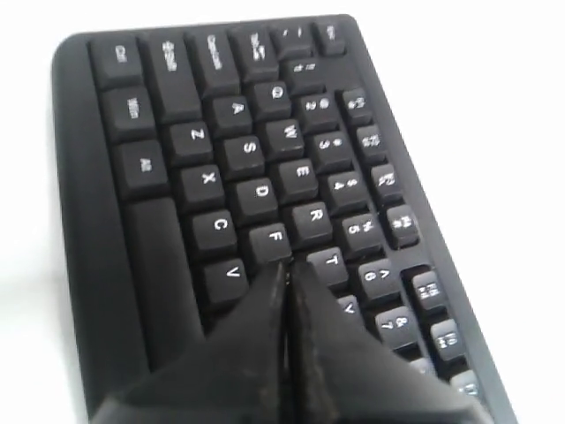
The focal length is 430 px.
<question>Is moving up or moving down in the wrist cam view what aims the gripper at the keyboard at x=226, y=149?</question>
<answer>Up.</answer>
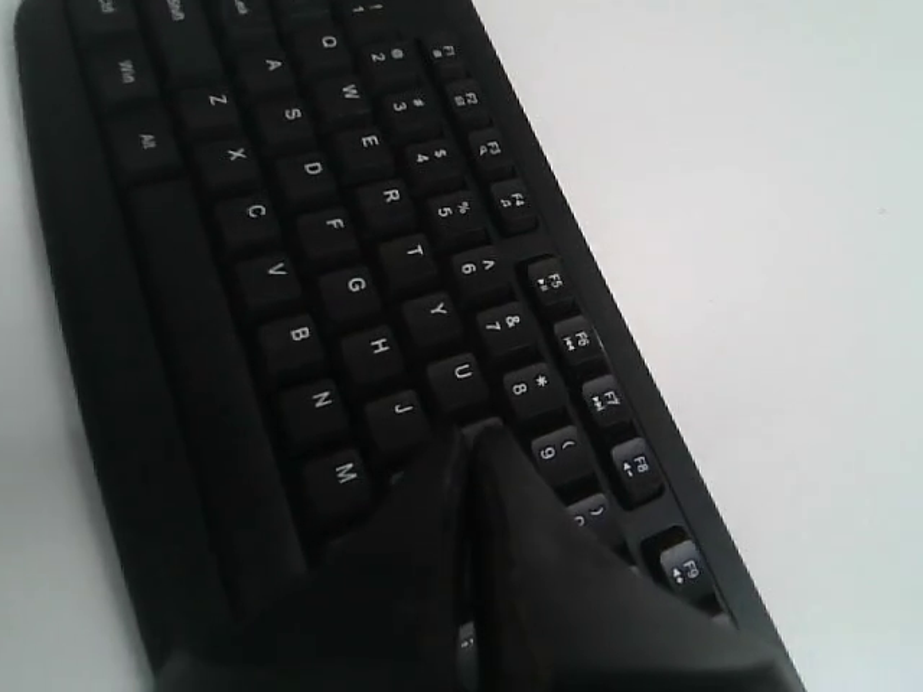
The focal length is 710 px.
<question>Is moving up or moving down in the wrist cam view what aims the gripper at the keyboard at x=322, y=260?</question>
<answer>Up.</answer>
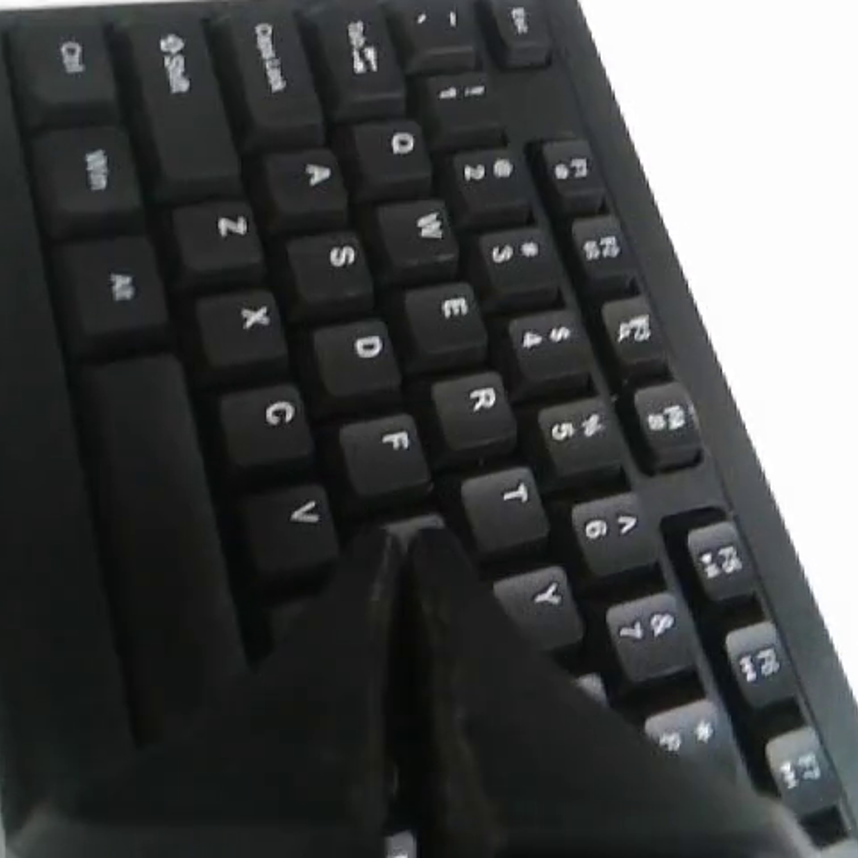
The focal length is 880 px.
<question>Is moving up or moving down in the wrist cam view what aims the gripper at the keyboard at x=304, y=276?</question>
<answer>Up.</answer>
